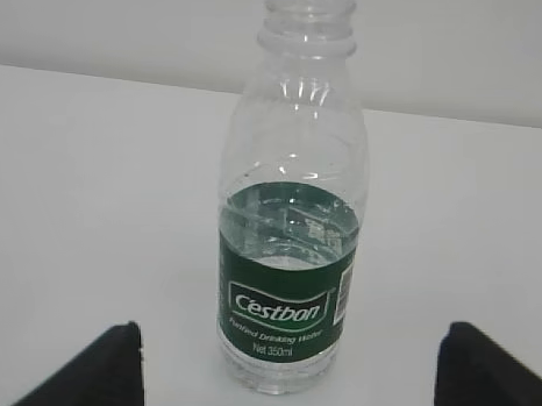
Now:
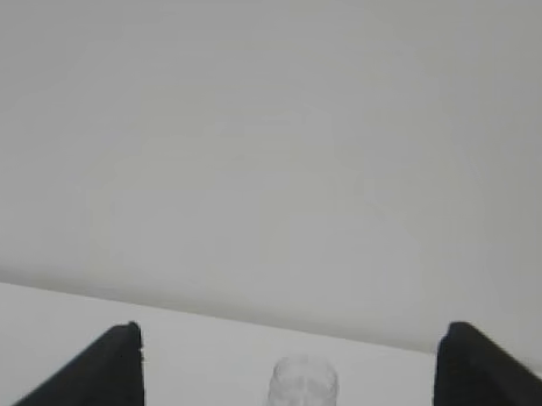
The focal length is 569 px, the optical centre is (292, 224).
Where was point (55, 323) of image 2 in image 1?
[23, 94]
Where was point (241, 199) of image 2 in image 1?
out of view
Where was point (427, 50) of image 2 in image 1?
out of view
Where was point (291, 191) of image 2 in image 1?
out of view
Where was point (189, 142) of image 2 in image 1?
out of view
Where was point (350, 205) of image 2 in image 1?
out of view
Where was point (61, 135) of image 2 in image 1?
out of view
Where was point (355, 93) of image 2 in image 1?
out of view
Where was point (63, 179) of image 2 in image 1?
out of view
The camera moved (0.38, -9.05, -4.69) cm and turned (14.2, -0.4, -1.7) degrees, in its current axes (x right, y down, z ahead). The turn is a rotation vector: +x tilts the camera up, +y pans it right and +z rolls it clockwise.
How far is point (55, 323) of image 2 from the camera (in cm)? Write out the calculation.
Match in image 1: (23, 94)
Lens distortion: small
Without the rotation = (23, 94) rotated by (-14.2, 0.4, 1.7) degrees = (37, 230)
Shift in y = 230 − 323 = -93 px
Pixels from centre = 230 − 224 = 6 px
Depth = (focal length × move down − pixels from centre × move ahead) / shift = (569 × (-9.05) − 6 × (-4.69)) / (-93) = (-5149.45 − (-28.14)) / (-93) = -5121.31 / (-93) = 55.1 cm
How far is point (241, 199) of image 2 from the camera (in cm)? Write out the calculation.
Match in image 1: out of view, so can't triangulate
Depth by eye ≈ 54.0 cm
